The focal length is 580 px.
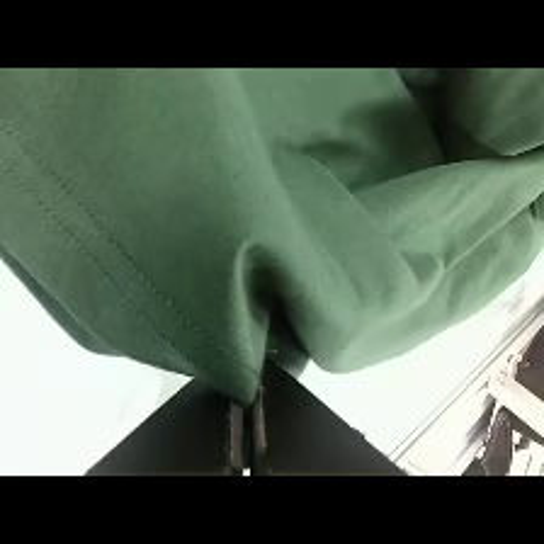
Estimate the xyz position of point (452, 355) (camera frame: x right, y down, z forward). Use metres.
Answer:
(0.174, 0.065, 0.511)

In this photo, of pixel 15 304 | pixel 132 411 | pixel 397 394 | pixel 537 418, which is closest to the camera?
pixel 15 304

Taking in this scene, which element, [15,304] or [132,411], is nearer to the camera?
[15,304]

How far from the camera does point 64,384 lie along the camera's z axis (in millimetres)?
212

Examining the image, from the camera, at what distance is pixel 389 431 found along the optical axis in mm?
469

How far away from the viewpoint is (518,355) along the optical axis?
2.016ft

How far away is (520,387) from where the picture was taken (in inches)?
23.61

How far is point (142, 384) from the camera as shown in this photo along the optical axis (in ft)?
0.792

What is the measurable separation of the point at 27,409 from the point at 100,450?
4.6cm

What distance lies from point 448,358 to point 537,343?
0.620 feet

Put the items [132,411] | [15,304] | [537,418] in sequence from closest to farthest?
1. [15,304]
2. [132,411]
3. [537,418]

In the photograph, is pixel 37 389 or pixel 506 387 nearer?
pixel 37 389

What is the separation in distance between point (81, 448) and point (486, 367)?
0.465 m

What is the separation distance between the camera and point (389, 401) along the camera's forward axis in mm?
446

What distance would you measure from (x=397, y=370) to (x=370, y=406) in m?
0.035

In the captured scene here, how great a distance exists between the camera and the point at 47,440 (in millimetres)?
218

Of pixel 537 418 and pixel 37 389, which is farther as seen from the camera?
pixel 537 418

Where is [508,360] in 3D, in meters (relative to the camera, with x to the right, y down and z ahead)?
(0.265, 0.082, 0.606)

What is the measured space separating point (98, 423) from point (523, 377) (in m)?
0.513

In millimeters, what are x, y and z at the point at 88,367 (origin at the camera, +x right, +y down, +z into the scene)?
(-61, 32, 217)

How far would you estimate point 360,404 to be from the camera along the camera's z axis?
16.12 inches

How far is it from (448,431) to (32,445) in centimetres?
46.2

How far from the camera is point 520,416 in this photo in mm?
582
